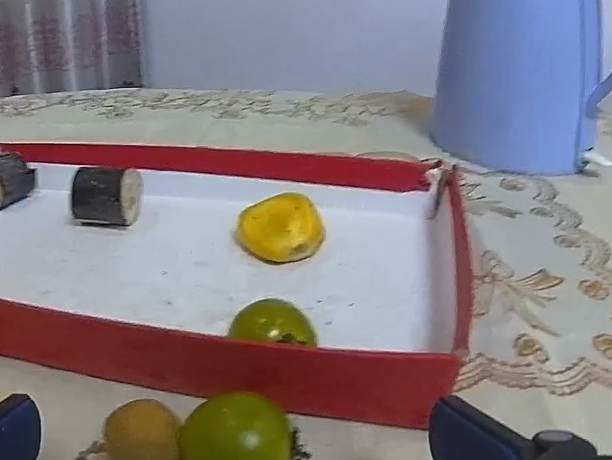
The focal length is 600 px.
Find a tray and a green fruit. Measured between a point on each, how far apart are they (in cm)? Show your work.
Tray: at (174, 360), depth ≈ 21.2 cm
Green fruit: at (273, 323), depth ≈ 21.5 cm
Gap in the image plane ≈ 3.7 cm
Depth gap = 21.5 − 21.2 = 0.3 cm
Straight-line distance = √(gap in the image plane² + depth gap²) = √(3.7² + 0.3²) = 3.7 cm
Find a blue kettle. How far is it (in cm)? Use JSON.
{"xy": [538, 40], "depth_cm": 40.7}
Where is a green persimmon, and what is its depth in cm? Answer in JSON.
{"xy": [236, 445], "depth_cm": 17.0}
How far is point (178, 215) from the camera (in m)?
0.366
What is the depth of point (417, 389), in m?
0.193
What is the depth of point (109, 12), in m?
1.356
